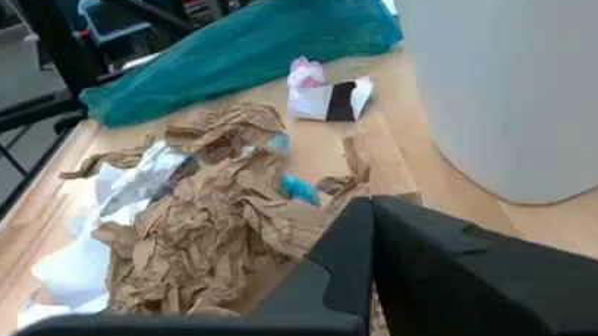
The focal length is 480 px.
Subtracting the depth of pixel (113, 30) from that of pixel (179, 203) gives -224.9 centimetres.
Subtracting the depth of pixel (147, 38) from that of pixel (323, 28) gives -203.4 centimetres.
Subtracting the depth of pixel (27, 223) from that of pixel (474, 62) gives -24.4 centimetres.
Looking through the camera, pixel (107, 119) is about 62.2 centimetres away.
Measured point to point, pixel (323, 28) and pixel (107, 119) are 30.2 centimetres apart.
